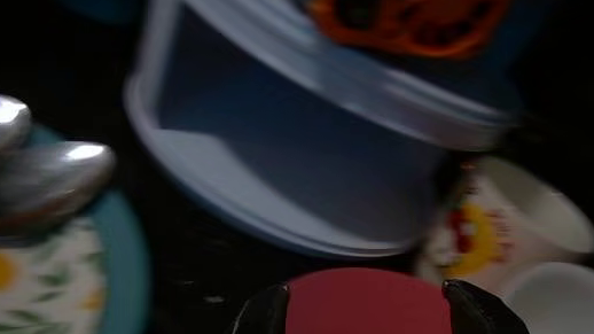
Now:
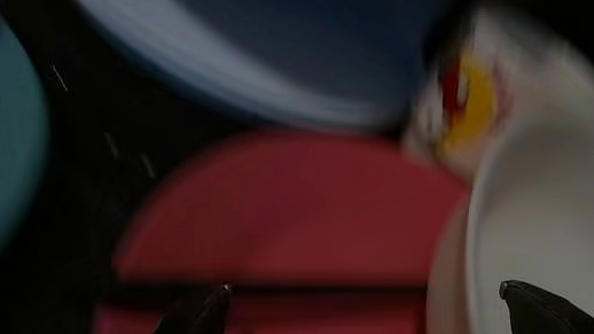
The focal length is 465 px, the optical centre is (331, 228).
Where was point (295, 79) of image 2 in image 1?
[309, 211]
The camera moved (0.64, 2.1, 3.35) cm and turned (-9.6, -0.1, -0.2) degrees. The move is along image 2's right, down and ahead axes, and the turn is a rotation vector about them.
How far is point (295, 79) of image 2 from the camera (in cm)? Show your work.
Same point in image 1: (309, 211)
Lens distortion: small
Corrected for the turn = (309, 211) rotated by (9.6, 0.1, 0.2) degrees = (310, 132)
Parallax in y = 132 - 79 = 53 px
Pixels from centre = 132 - 228 = -96 px
Depth = (focal length · move down - pixels from centre · move ahead) / parallax = (465 · 2.1 - (-96) · 3.35) / 53 = (976.5 - (-321.6)) / 53 = 1298.1 / 53 = 24.5 cm
